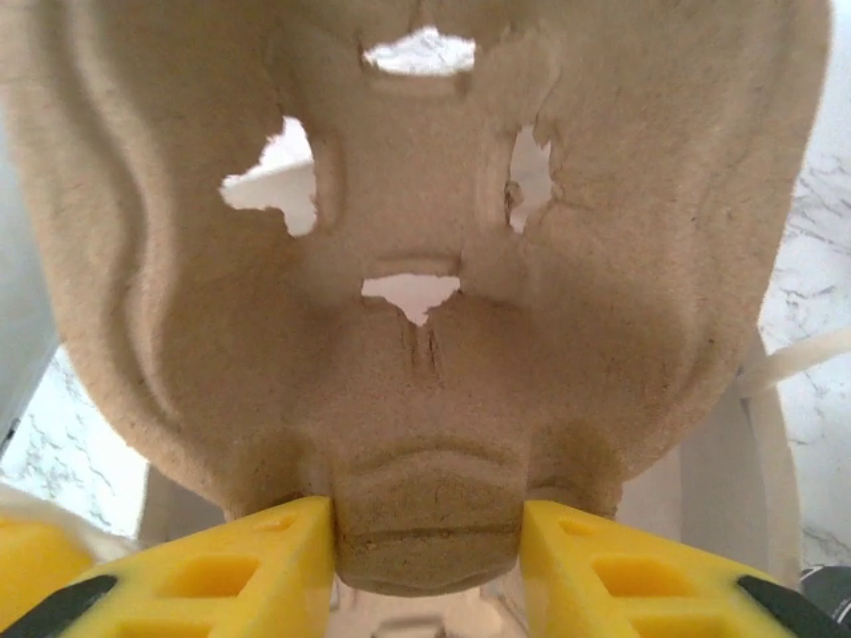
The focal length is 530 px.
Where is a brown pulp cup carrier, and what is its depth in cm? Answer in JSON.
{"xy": [229, 344], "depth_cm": 8.9}
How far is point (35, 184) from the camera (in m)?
0.07
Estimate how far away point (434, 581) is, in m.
0.09
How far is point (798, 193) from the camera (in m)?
0.35
